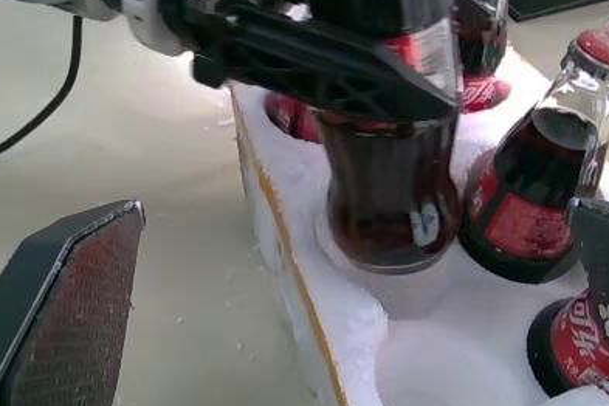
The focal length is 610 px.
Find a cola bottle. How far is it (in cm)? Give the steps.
Location: (549, 158)
Opposite edges: (504, 276), (583, 32)
Span in the image = √((583 - 504)² + (276 - 32)²) = 256 px
True span ≈ 11.9 cm
Distance = focal length × true span / span in the image = 610 × 11.9 / 256 = 28.4 cm
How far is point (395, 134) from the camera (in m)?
0.212
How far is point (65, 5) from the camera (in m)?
0.237
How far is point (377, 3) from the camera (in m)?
0.190
